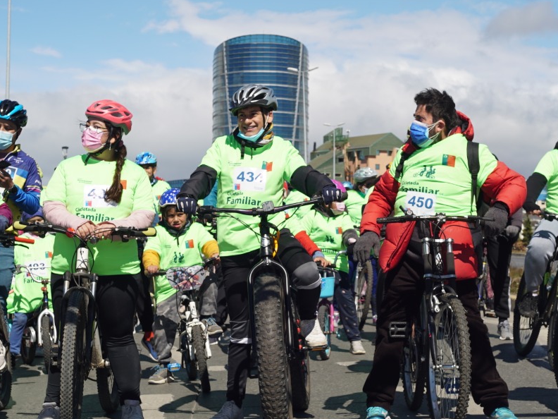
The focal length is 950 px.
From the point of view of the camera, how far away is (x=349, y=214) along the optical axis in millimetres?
12267

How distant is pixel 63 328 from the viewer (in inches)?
223

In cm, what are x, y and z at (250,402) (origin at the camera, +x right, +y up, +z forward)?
(-21, -146, 718)

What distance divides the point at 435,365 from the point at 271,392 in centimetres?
104

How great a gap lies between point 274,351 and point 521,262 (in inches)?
1169

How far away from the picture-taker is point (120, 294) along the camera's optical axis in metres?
6.13

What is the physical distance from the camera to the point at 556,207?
29.0 feet

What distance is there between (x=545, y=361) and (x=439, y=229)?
3.55 meters

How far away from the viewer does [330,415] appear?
21.2ft

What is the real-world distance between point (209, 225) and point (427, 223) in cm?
480

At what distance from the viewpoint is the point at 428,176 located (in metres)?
6.03

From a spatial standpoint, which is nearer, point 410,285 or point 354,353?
point 410,285

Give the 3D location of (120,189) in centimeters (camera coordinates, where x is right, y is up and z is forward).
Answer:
(-101, 13, 610)

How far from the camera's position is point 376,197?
6350 millimetres

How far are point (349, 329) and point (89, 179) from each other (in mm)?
4697

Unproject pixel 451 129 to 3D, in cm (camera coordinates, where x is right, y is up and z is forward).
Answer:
(113, 52, 618)

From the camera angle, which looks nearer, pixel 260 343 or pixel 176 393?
pixel 260 343

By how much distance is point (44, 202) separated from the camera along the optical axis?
6101 mm

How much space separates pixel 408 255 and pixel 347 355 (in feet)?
13.6

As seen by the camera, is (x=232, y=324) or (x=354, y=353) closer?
(x=232, y=324)

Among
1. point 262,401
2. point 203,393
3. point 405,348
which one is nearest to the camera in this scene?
point 262,401

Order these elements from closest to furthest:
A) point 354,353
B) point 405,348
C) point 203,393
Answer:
point 405,348 → point 203,393 → point 354,353

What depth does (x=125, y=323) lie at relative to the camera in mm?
6156
